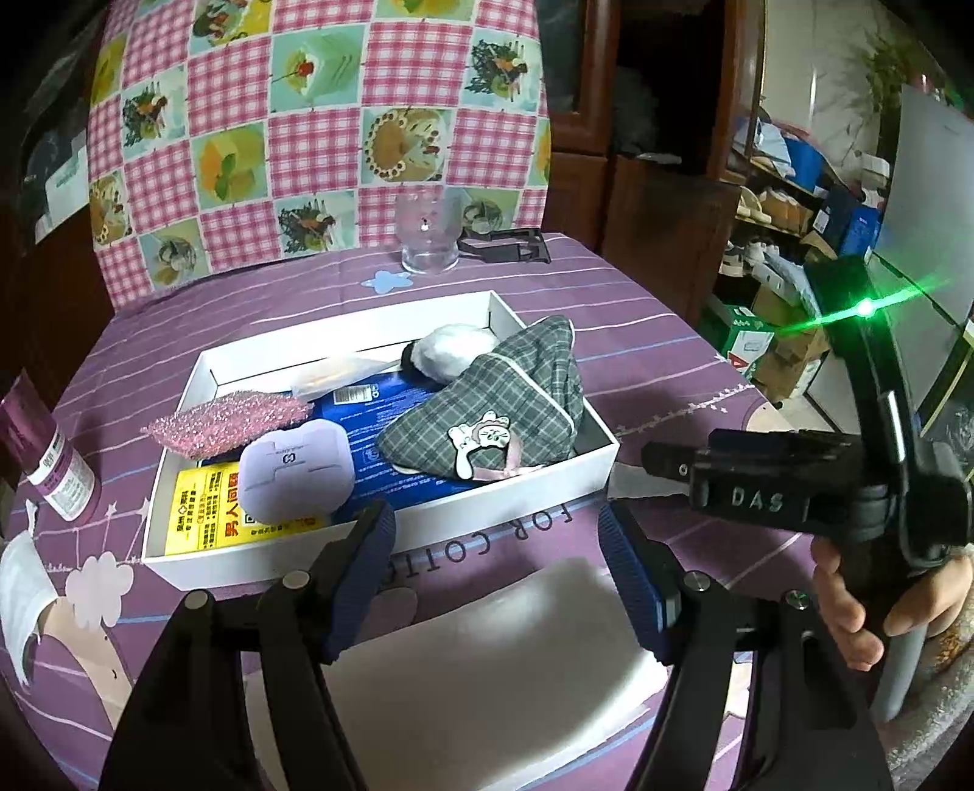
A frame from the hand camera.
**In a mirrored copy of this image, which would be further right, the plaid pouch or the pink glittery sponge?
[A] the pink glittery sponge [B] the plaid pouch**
[A] the pink glittery sponge

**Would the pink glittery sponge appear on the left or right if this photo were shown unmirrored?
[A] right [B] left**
[B] left

